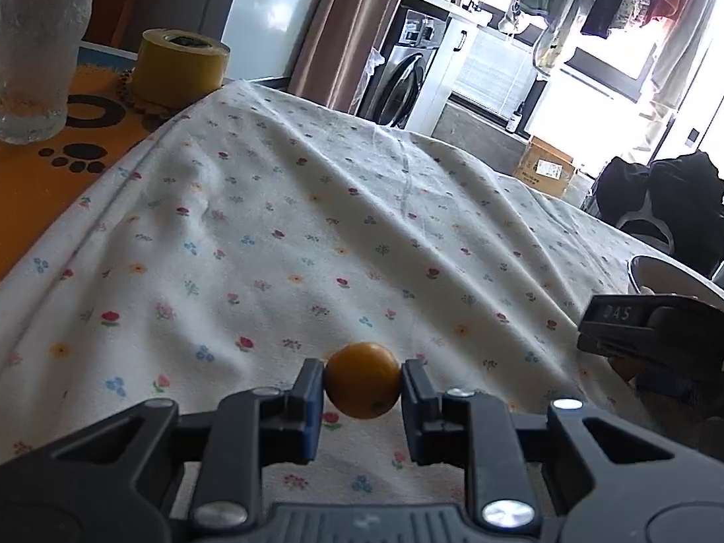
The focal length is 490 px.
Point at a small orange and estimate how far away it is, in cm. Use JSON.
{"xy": [362, 381], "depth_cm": 13.6}
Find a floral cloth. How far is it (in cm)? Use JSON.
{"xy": [273, 229], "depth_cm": 26.4}
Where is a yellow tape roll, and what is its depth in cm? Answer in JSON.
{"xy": [178, 68], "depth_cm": 34.9}
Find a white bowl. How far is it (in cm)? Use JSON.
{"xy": [651, 274], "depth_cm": 35.4}
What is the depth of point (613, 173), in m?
1.207
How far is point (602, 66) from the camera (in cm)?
236.9
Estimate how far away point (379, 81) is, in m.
1.635
